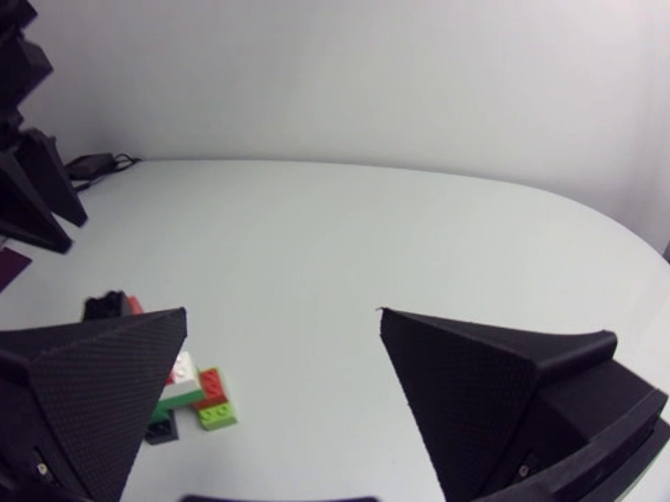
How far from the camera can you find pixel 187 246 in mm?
497

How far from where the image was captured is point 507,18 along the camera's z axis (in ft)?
1.411

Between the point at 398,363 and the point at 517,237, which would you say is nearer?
the point at 398,363

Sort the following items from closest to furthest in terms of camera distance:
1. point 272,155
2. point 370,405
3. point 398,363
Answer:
point 398,363, point 370,405, point 272,155

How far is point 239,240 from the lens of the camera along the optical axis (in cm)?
50.6

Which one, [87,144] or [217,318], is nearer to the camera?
[217,318]

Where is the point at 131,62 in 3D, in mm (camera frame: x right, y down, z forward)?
(-576, -558, 666)

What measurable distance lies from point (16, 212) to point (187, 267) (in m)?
0.346

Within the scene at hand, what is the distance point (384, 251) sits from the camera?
0.468 metres

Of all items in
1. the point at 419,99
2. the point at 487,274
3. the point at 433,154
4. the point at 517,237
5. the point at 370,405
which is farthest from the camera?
the point at 433,154

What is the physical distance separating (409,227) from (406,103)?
0.294m

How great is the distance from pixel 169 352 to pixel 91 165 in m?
1.084

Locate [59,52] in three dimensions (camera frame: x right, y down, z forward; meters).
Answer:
(-0.992, -0.744, 0.658)

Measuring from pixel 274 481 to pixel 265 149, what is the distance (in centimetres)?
73.6

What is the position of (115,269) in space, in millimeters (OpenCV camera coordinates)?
(-373, 37, 450)

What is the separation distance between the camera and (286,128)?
725 millimetres

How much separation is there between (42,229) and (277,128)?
668 millimetres

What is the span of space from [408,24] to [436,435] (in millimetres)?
664

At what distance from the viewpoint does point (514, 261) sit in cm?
43.4

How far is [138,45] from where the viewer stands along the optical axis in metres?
0.628

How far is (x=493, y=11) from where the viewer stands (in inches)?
16.96

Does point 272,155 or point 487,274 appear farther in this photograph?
point 272,155

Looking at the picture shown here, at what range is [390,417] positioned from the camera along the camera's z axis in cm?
27.1
